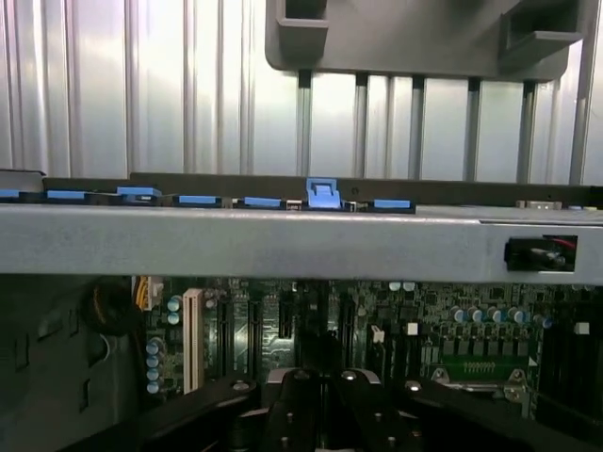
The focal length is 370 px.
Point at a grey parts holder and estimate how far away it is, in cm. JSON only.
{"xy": [491, 40], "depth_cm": 25.0}
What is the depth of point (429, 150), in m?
0.26
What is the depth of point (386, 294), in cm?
25.1
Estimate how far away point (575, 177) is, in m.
0.27
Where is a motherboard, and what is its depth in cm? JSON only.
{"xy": [469, 336], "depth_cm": 25.5}
